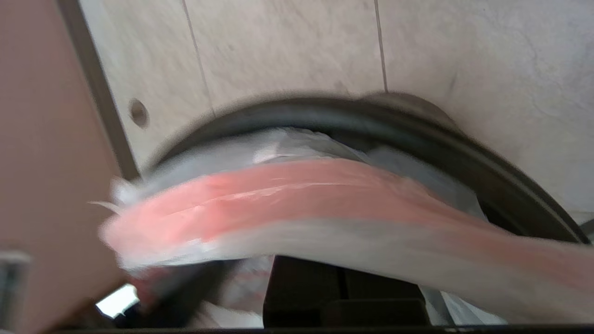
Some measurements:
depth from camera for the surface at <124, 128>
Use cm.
69 cm, roughly.
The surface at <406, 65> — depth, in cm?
Roughly 34 cm.
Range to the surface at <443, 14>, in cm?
Close to 30 cm.
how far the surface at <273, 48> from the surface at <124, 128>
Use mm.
Somewhere around 472 mm.
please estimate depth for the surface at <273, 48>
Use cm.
Approximately 41 cm.
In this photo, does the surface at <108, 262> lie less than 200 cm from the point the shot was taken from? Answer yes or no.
yes
